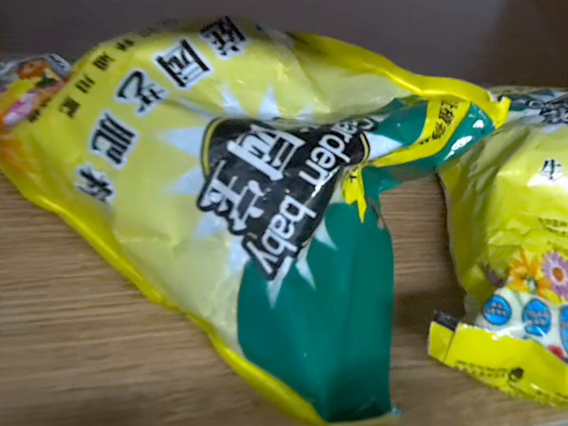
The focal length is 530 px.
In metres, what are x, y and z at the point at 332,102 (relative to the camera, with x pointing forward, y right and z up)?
(0.146, 0.014, 0.029)

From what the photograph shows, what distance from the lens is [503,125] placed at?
158 millimetres

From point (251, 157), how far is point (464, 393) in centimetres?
8.8

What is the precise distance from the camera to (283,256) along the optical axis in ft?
0.42

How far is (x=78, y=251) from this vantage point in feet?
0.54

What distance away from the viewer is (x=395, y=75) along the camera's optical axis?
0.480ft

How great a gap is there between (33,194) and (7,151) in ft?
0.04

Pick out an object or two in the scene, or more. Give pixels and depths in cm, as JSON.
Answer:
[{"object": "yellow-and-green bag", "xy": [247, 183], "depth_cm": 13.1}]

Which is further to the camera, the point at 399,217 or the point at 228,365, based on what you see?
the point at 399,217

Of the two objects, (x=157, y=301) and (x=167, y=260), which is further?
(x=157, y=301)

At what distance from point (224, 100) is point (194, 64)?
0.036 ft

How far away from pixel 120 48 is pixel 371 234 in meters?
0.08

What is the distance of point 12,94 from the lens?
157 mm

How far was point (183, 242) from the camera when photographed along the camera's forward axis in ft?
0.43

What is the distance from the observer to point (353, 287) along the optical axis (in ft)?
0.45

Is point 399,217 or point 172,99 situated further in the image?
point 399,217

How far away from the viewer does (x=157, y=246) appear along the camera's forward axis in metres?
0.13

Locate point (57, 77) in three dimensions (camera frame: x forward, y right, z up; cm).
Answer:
(15.9, -6.0, 3.5)
